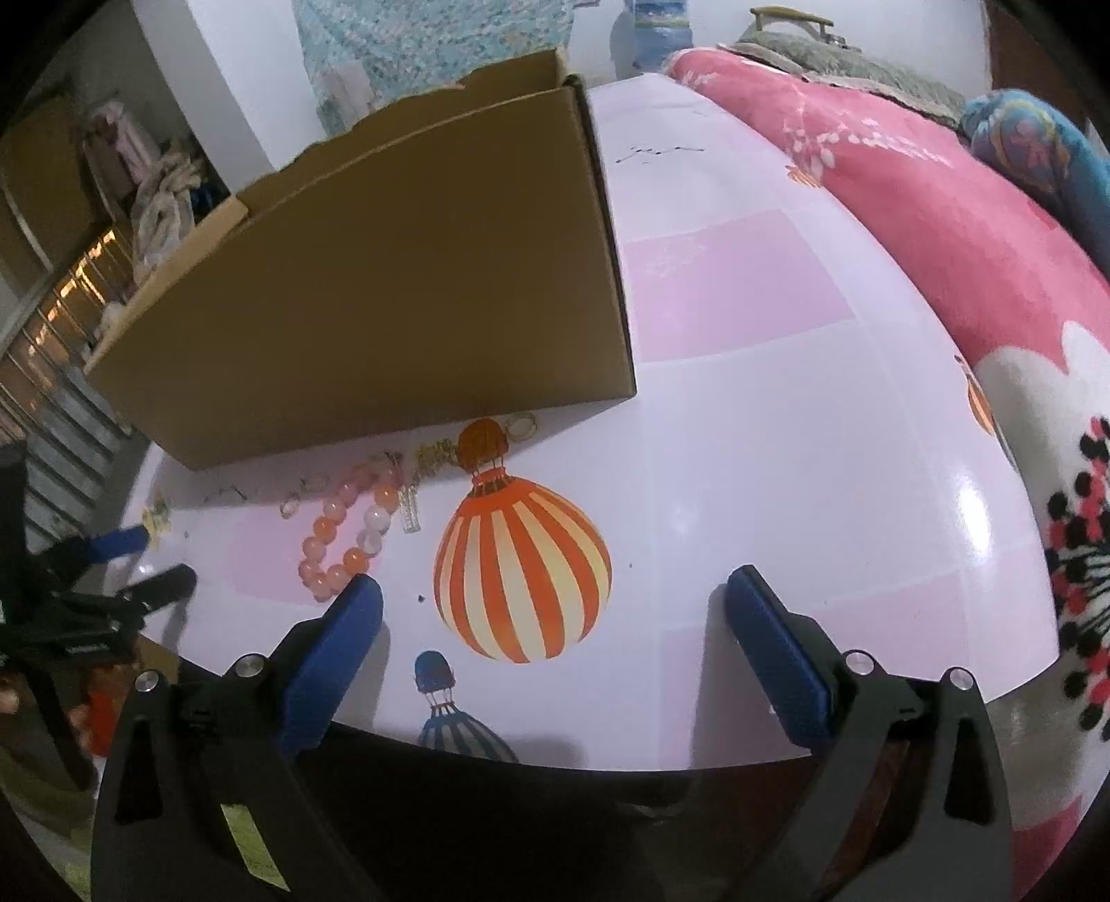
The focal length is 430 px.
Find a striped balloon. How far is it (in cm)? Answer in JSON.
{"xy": [522, 565], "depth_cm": 13.5}
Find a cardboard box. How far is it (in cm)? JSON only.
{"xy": [425, 267], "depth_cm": 10.6}
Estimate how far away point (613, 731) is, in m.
0.10
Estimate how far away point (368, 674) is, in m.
0.13
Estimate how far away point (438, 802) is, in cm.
9.9
